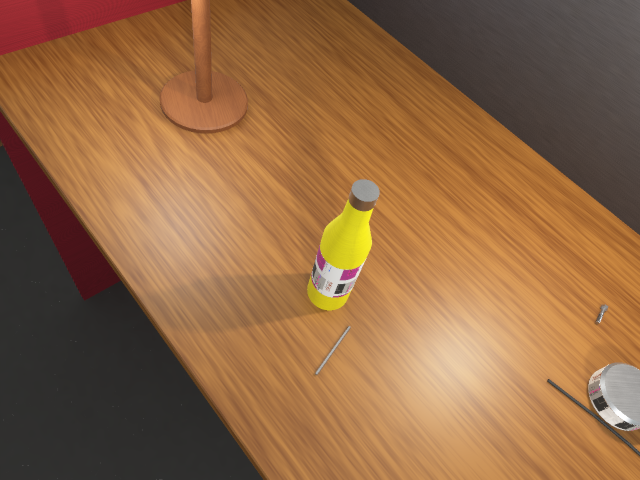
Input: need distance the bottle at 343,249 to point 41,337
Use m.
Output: 1.278
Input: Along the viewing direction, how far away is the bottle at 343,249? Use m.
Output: 0.578
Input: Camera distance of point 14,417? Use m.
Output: 1.360
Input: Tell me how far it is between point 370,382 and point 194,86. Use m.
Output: 0.585
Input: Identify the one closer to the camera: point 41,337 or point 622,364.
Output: point 622,364
